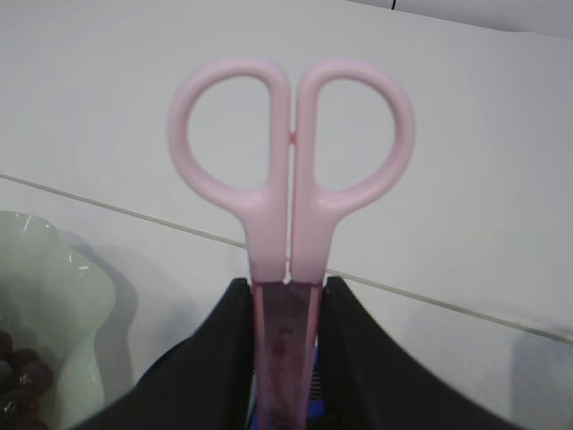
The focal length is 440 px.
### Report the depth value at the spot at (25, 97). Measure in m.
0.474 meters

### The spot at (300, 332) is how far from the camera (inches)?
4.4 inches

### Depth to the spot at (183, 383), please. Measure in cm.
7.1 centimeters

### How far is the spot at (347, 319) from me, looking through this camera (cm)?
9.3 centimeters

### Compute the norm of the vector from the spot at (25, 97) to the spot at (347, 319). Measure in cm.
49.9 centimeters

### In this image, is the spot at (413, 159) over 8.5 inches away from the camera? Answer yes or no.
yes

